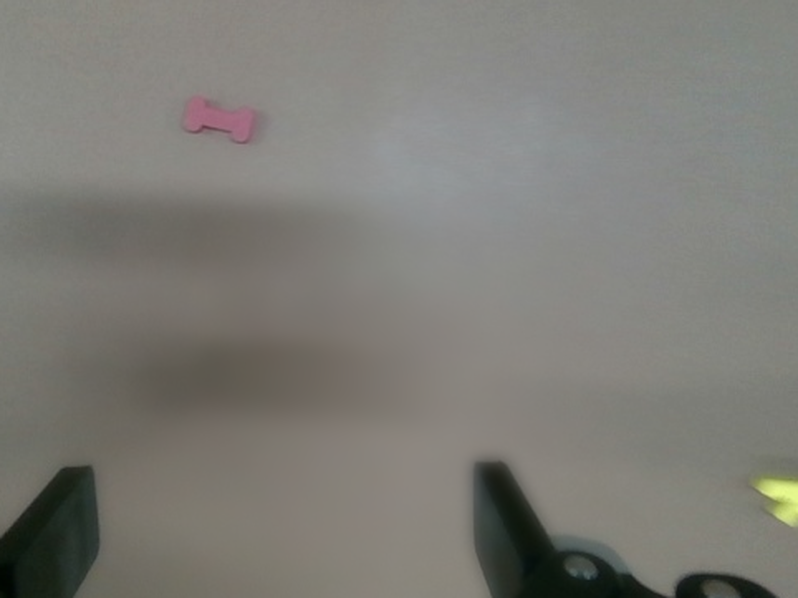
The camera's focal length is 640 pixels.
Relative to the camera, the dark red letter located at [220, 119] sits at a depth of 29.0 cm.
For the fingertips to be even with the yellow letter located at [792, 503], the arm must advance 12.4 cm.
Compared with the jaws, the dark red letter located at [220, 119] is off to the left.
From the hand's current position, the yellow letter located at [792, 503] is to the right.
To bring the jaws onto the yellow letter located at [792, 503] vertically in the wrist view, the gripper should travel 8.0 cm down.
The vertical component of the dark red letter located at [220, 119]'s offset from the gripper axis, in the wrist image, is 9.8 cm up.
